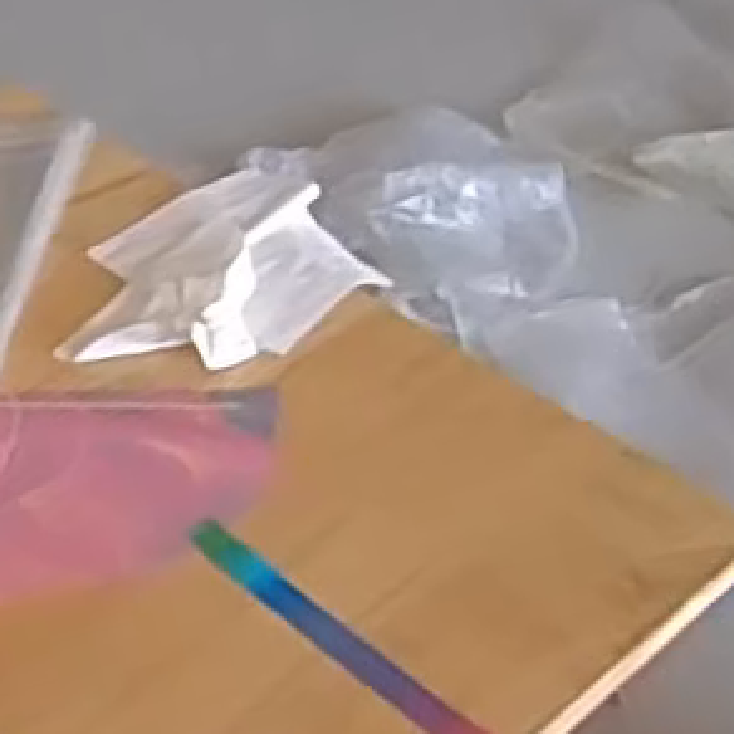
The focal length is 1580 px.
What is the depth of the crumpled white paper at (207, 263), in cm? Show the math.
Edges: (60, 355), (320, 197)
Physical span ≈ 21.6 cm
Apparent span = √((320 - 60)² + (355 - 197)²) = 304 px
Distance from the camera = focal length · physical span / apparent span = 1580 · 21.6 / 304 = 112.3 cm
